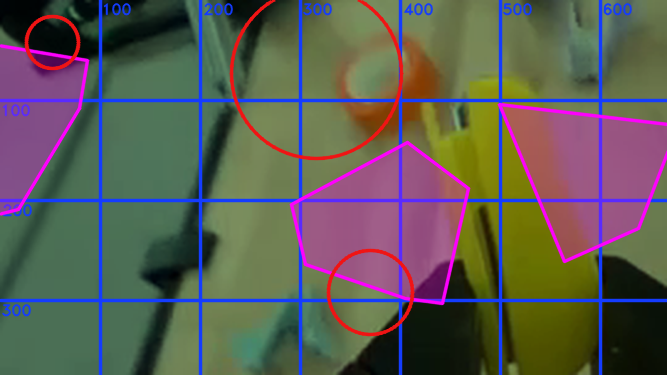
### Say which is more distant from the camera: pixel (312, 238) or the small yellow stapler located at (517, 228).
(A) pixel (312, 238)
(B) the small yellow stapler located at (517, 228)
A

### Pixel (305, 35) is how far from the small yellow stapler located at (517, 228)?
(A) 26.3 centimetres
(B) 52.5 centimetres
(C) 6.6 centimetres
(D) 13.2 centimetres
B

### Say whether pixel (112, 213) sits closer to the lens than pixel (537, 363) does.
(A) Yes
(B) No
B

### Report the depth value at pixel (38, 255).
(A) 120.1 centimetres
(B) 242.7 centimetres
B

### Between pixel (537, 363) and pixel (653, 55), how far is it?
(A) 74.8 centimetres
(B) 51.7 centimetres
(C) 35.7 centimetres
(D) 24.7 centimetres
C

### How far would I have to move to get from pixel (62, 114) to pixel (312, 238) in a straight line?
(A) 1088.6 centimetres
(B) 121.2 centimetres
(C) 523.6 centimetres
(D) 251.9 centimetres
D

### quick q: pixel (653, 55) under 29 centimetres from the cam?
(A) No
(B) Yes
A

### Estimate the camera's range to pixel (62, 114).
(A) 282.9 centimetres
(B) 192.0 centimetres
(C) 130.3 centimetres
A

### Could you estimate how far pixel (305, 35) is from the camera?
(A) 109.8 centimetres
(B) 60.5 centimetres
B

